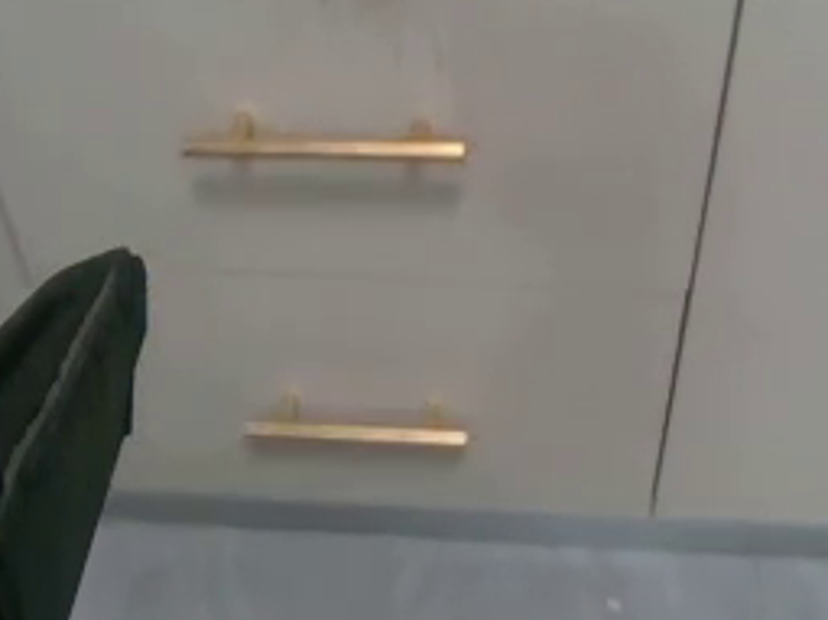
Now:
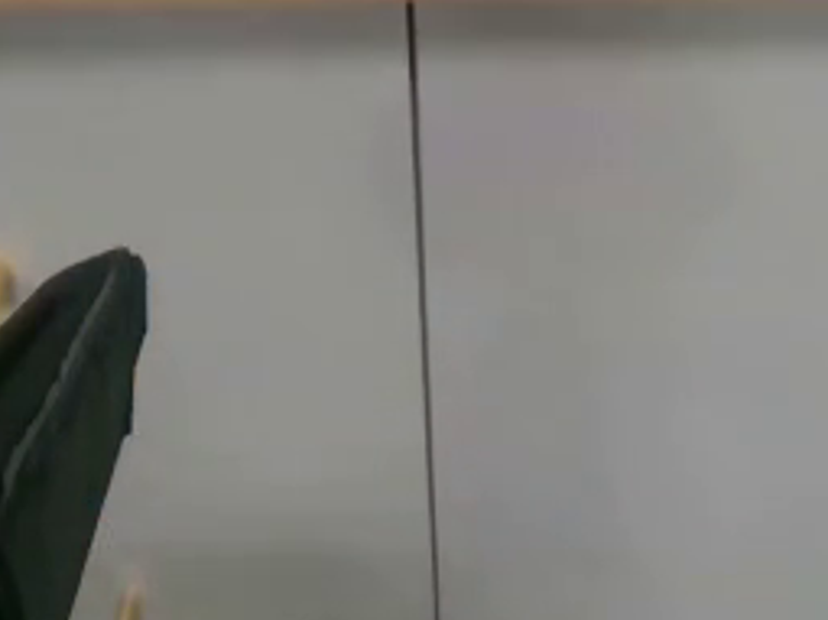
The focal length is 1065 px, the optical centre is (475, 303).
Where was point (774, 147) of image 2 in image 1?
out of view
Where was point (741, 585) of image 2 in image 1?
out of view
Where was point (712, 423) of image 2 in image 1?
out of view
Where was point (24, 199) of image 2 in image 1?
out of view
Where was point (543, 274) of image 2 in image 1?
out of view
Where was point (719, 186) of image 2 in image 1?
out of view
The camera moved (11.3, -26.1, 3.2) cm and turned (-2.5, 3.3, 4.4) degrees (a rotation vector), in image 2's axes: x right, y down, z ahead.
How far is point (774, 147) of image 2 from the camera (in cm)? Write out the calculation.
In image 1: out of view, so can't triangulate
Depth by eye ≈ 34.5 cm
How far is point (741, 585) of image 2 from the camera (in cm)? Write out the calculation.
In image 1: out of view, so can't triangulate
Depth by eye ≈ 56.8 cm
